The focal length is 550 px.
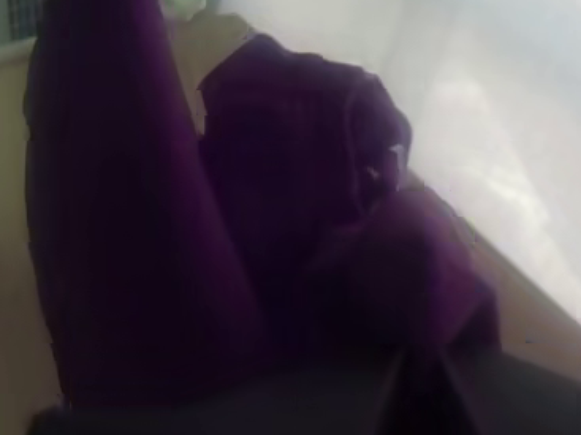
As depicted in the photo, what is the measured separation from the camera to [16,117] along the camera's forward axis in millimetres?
665

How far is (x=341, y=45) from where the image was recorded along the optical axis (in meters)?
1.094

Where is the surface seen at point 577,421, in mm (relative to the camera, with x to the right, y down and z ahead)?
(27, 20, 45)

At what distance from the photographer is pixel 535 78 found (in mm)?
752

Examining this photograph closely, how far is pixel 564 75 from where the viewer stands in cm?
70.8

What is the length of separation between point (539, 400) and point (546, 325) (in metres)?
0.570

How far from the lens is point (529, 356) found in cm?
52.1

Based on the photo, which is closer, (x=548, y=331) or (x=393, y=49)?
(x=548, y=331)

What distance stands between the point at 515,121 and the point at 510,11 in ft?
0.584

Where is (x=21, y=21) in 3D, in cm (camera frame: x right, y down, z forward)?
(-62.3, -41.3, 105.1)

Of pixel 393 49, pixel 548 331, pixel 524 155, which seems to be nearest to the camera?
pixel 548 331

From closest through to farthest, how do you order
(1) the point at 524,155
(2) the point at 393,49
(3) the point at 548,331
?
1. (3) the point at 548,331
2. (1) the point at 524,155
3. (2) the point at 393,49

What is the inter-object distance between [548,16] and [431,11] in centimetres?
23.4

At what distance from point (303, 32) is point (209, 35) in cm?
36.3

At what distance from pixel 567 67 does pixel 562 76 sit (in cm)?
1.7

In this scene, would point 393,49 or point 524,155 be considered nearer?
point 524,155

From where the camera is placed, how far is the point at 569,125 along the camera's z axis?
72.8 centimetres

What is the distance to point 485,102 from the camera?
33.37 inches

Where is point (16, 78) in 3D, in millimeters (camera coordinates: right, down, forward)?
(-421, -196, 723)

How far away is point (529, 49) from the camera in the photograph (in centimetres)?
74.5

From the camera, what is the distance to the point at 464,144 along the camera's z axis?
35.78 inches

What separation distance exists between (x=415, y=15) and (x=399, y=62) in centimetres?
10.0
